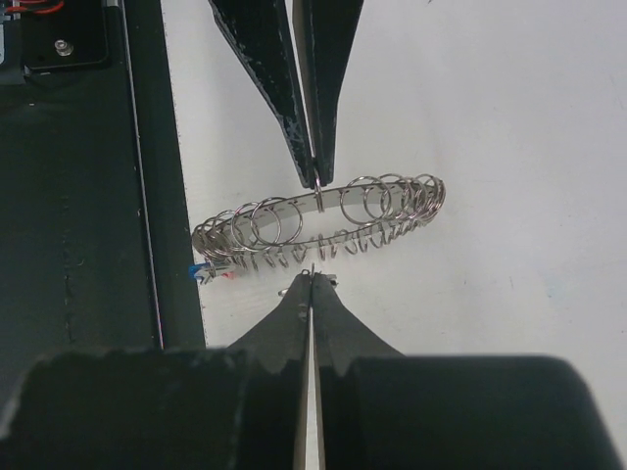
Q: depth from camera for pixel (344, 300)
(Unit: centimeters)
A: Seen from the camera, pixel (344, 300) lies at a depth of 31.7 centimeters.
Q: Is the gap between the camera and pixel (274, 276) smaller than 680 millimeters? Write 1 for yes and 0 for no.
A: 1
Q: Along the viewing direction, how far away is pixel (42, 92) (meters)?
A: The range from the camera to pixel (42, 92) is 0.326 meters.
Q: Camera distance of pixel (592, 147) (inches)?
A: Pixel (592, 147) lies at roughly 14.7 inches from the camera.
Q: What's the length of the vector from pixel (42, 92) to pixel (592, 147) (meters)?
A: The actual distance between pixel (42, 92) and pixel (592, 147) is close to 0.512 meters.
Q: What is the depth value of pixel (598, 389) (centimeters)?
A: The z-distance from the camera to pixel (598, 389) is 32.3 centimeters.
